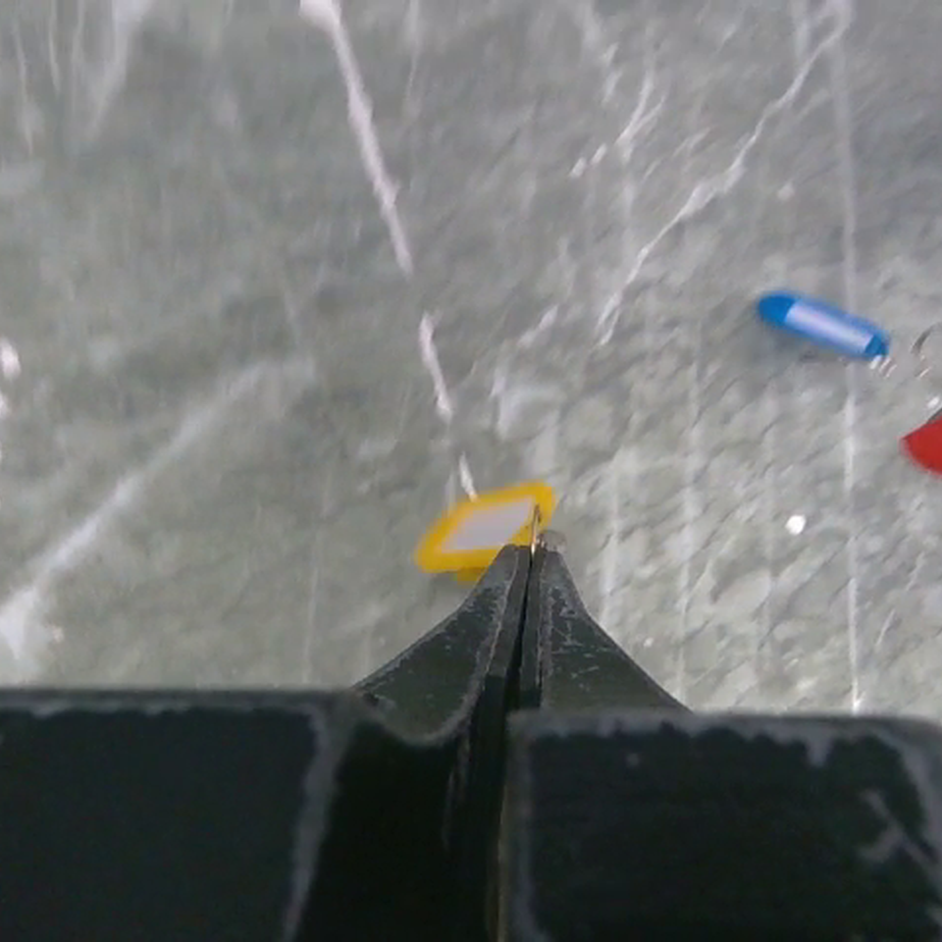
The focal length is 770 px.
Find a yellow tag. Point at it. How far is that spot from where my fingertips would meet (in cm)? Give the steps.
Where the fingertips would meet: pixel (571, 573), depth ≈ 14.9 cm
Yellow tag: pixel (464, 540), depth ≈ 20.9 cm
Ahead = object depth − fingertip depth = 20.9 − 14.9 = 6.0 cm
Right of the fingertips ≈ -2.9 cm
Down from the fingertips ≈ -0.1 cm
Total distance = √(ahead² + right² + down²) = √(6.0² + (-2.9)² + (-0.1)²) = 6.7 cm
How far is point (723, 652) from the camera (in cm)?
25.5
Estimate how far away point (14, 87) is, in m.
0.185
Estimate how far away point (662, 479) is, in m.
0.254
